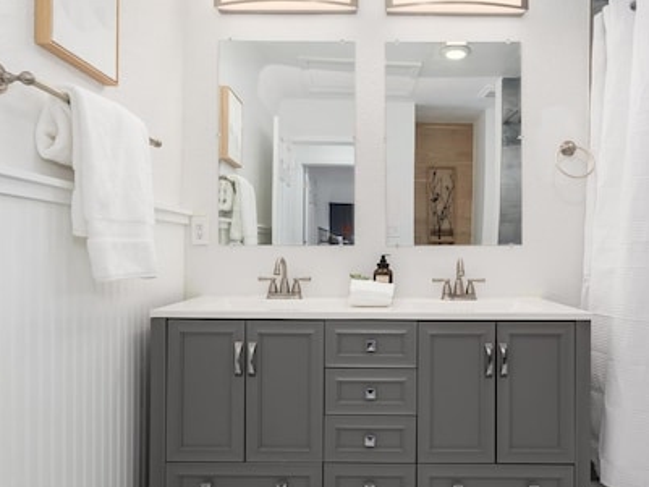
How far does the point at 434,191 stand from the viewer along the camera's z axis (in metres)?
2.33

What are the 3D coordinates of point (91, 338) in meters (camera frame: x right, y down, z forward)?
(-0.67, 0.28, 1.62)

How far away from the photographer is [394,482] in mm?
1810

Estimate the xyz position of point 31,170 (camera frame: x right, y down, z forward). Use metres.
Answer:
(-0.72, -0.18, 1.40)

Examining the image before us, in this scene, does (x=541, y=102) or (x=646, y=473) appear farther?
(x=541, y=102)

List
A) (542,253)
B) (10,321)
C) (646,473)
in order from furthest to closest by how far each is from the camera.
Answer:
(542,253), (646,473), (10,321)

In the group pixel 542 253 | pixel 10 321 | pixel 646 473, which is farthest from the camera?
pixel 542 253

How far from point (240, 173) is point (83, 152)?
40.4 inches

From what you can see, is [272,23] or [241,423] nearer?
[241,423]

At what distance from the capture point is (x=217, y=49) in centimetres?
246

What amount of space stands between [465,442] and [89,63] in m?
1.67

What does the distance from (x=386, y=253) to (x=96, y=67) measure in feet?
4.26

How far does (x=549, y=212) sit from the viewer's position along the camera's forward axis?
2.32m

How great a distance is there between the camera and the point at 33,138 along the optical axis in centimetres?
142

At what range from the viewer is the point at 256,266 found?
242cm

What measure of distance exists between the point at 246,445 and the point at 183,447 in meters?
0.21

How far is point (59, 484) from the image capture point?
145 cm

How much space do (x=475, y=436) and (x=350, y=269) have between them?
0.89m

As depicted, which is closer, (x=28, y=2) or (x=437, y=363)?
(x=28, y=2)

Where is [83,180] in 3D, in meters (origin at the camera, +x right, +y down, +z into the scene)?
(-0.61, -0.16, 1.43)

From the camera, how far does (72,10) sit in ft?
5.11

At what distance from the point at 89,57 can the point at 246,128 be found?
85 centimetres

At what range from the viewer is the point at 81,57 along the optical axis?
1609mm
